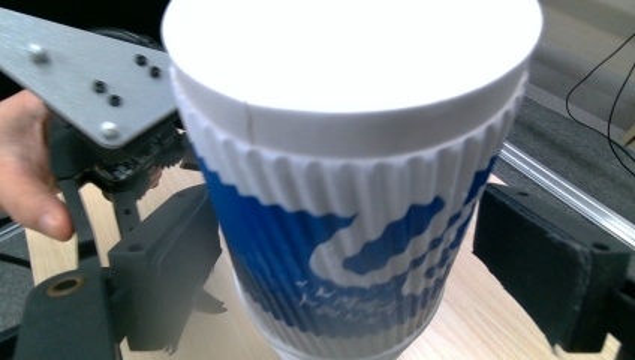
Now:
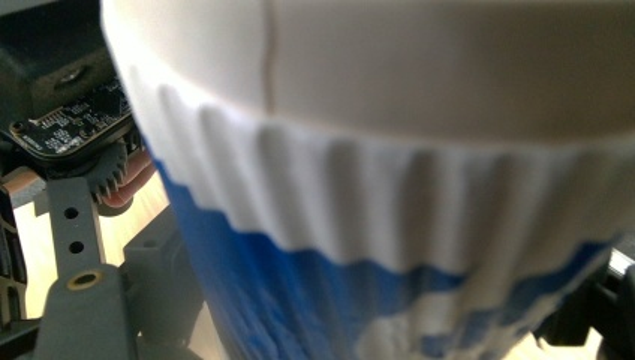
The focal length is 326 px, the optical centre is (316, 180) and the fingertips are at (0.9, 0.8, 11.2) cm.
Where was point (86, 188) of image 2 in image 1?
[133, 197]
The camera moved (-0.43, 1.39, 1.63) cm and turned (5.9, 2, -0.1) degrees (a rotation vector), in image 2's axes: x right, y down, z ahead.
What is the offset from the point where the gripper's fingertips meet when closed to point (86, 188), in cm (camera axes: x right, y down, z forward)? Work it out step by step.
In image 1: (133, 197)
Lens distortion: small
Without the rotation = (133, 197) rotated by (-5.9, -2, 0.1) degrees = (116, 231)
Disparity in y = 231 − 188 = 43 px
Pixels from centre = 231 − 180 = 51 px
Depth = (focal length × move down − pixels from centre × move ahead) / disparity = (326 × 1.39 − 51 × 1.63) / 43 = (453.14 − 83.13) / 43 = 370.01 / 43 = 8.6 cm
Right of the camera = (x − centre x) × depth / focal length = (86 − 316) × 8.6 / 326 = -6.1 cm
Down from the camera = (y − centre y) × depth / focal length = (188 − 180) × 8.6 / 326 = 0.2 cm
Offset = (right, down, depth) − fingertips = (-6.1, 0.2, 8.6) − (0.9, 0.8, 11.2) = (-7.0, -0.6, -2.6) cm
Between the fingers? no
